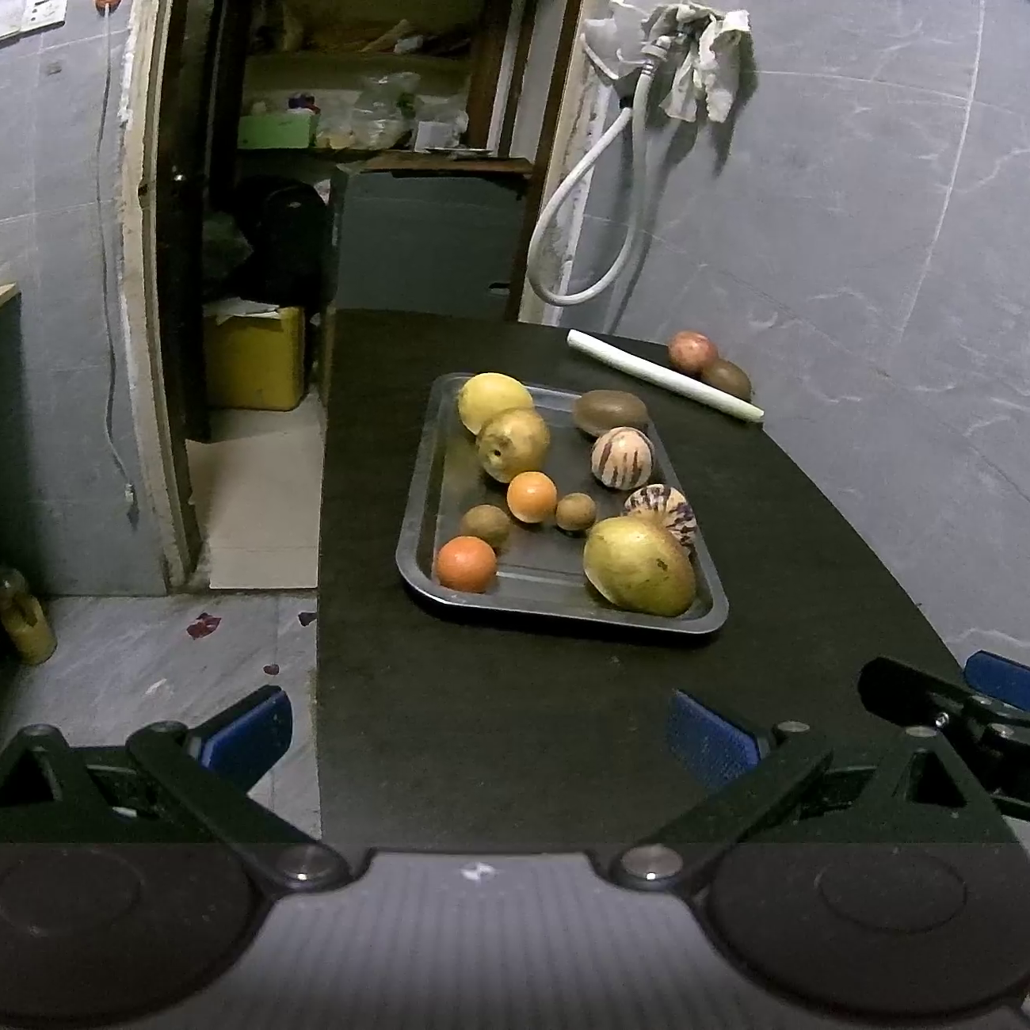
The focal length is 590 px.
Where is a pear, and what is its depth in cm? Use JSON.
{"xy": [514, 444], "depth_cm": 39.8}
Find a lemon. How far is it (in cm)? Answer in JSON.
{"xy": [494, 401], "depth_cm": 44.7}
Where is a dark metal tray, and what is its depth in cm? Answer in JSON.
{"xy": [443, 476], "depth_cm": 43.3}
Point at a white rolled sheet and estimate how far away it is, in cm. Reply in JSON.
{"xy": [665, 373], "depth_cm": 64.2}
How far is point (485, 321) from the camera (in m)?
0.718
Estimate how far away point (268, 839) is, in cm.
6.3
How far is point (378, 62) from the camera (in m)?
1.518
